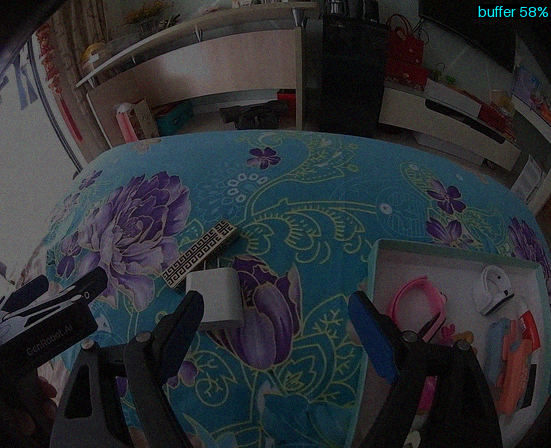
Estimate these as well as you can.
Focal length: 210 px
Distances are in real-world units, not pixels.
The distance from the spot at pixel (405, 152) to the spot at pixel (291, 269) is twenty-five centimetres.
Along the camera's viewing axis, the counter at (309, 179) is twenty-three centimetres out.
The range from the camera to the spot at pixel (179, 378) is thirteen centimetres.
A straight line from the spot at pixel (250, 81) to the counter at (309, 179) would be one hundred twenty-one centimetres long.
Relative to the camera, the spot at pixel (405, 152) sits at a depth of twenty-six centimetres.
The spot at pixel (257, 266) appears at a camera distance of eighteen centimetres.
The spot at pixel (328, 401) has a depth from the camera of eleven centimetres.
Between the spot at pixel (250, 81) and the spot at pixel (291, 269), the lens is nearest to the spot at pixel (291, 269).
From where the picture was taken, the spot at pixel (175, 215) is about twenty-two centimetres away.
